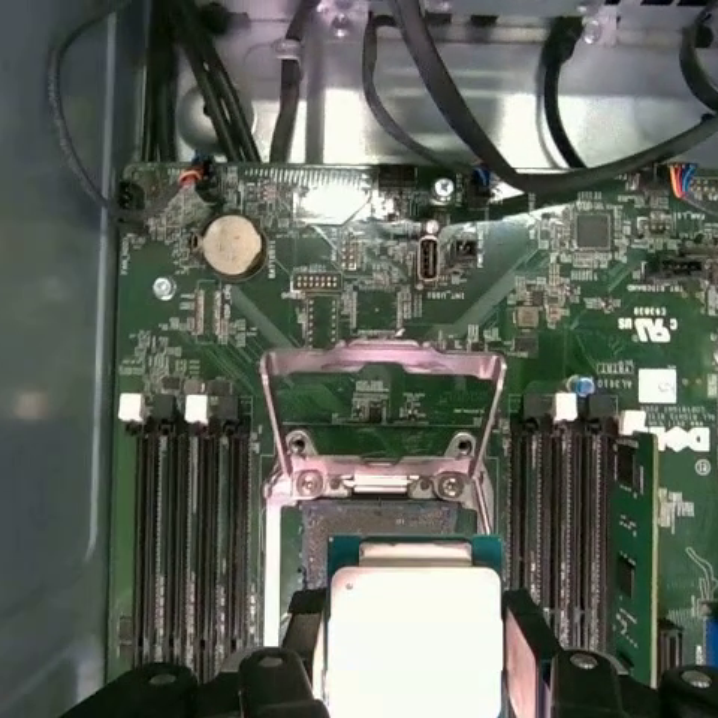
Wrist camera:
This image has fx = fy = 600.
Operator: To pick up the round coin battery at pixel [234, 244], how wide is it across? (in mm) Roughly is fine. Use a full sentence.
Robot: The estimated width of the round coin battery at pixel [234, 244] is 23 mm.
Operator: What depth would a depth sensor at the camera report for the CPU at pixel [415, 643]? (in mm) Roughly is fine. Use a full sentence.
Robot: Relative to the camera, the CPU at pixel [415, 643] sits at a depth of 143 mm.
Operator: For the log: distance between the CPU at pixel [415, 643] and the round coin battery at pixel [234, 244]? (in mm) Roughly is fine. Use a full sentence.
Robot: As the crow flies, the CPU at pixel [415, 643] to the round coin battery at pixel [234, 244] is 133 mm.
